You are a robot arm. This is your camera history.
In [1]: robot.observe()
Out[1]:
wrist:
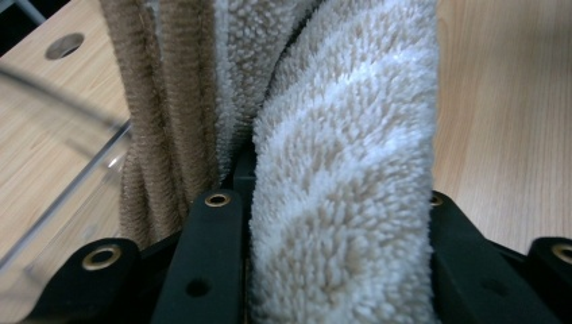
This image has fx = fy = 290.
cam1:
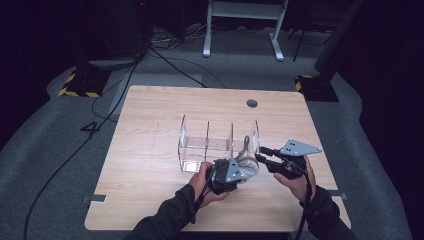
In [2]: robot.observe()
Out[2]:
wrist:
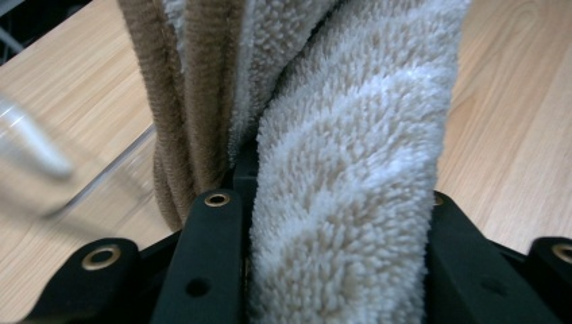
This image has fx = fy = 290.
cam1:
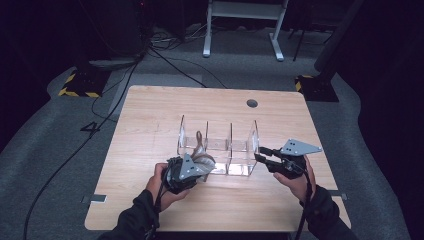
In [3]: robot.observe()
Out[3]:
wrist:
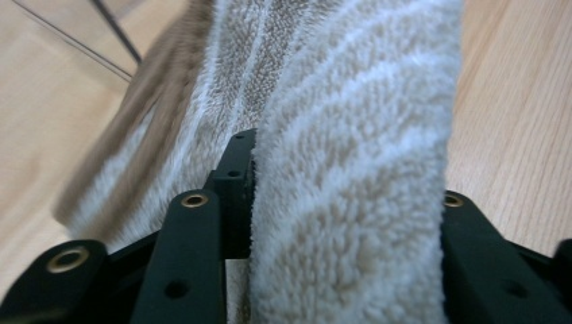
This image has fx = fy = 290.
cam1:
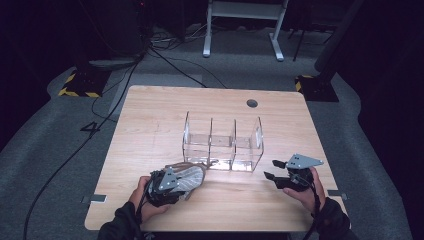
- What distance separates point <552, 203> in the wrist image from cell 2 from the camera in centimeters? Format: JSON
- {"answer_cm": 16.2}
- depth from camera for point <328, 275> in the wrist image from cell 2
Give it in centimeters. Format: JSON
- {"answer_cm": 5.8}
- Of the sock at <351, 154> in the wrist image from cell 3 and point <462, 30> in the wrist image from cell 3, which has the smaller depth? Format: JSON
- {"answer": "sock at <351, 154> in the wrist image from cell 3"}
